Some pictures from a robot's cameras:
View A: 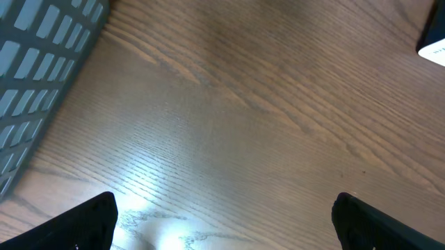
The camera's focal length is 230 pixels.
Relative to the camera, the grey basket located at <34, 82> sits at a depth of 20 cm.
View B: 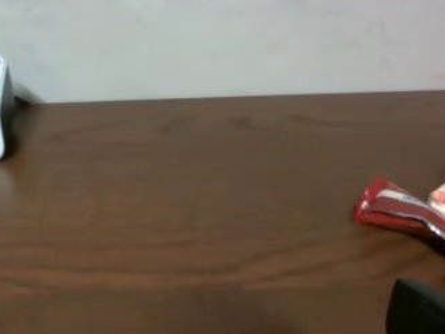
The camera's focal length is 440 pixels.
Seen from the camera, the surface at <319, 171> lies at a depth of 46 cm.
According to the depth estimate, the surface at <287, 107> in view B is 60 cm from the camera.
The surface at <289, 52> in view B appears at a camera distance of 59 cm.
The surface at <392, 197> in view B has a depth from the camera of 39 cm.
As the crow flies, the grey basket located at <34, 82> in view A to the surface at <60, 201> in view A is 18 cm.
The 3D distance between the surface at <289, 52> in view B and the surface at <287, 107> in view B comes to 7 cm.
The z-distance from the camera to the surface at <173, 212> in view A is 32 cm.
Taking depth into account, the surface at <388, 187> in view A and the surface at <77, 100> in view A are 48 cm apart.
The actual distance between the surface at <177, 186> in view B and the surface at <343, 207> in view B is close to 15 cm.
